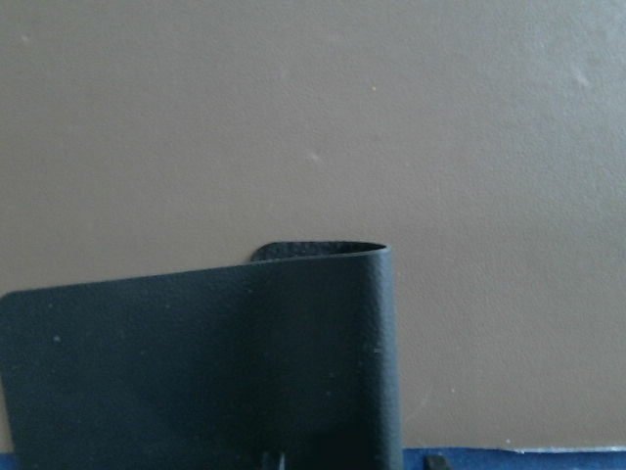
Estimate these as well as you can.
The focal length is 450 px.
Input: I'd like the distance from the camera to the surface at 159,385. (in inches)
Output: 6.4 inches
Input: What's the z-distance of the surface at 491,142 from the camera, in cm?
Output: 15.4 centimeters
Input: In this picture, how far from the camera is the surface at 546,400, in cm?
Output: 15.9 centimeters
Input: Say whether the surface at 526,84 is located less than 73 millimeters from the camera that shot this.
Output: no
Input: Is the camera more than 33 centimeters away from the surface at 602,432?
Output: no
